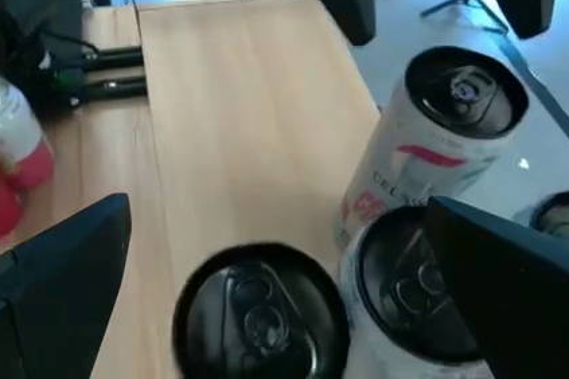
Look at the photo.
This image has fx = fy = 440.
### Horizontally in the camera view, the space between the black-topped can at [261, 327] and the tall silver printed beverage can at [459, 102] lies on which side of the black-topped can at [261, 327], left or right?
right

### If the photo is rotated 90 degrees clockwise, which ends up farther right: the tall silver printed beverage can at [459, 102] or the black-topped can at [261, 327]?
the tall silver printed beverage can

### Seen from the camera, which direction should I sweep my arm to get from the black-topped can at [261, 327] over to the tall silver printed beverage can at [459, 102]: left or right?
right

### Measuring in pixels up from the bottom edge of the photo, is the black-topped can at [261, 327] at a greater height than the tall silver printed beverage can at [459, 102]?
no

